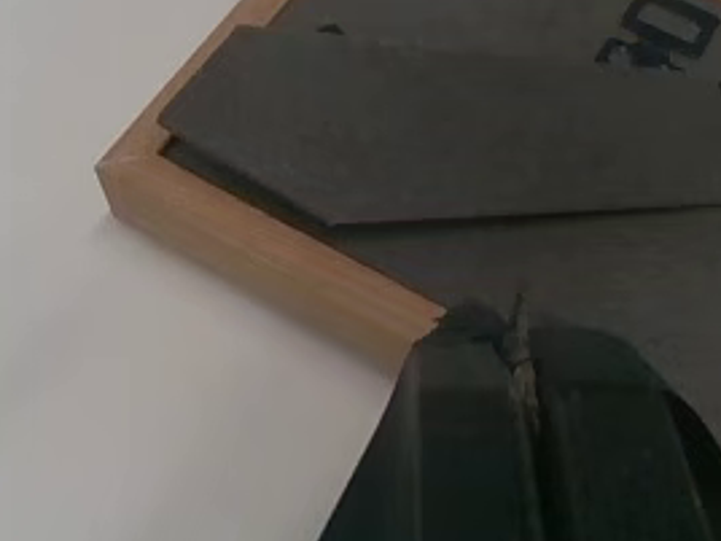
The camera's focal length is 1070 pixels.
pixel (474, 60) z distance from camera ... 20.9 centimetres
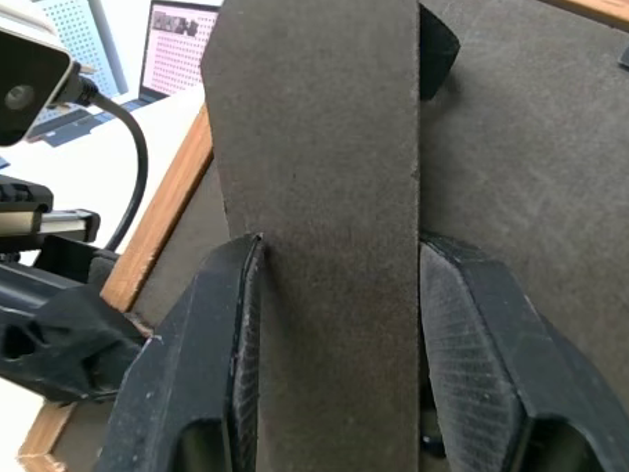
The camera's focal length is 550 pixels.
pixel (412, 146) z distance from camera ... 9.3 centimetres
